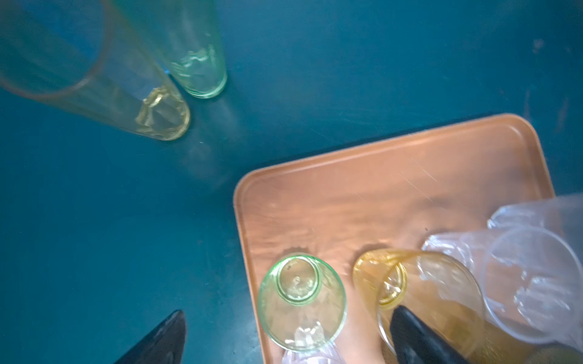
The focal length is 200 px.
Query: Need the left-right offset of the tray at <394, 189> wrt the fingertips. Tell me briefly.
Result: Around 5.4 inches to the right.
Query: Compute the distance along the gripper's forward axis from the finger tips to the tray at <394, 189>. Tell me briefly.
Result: 6.7 inches ahead.
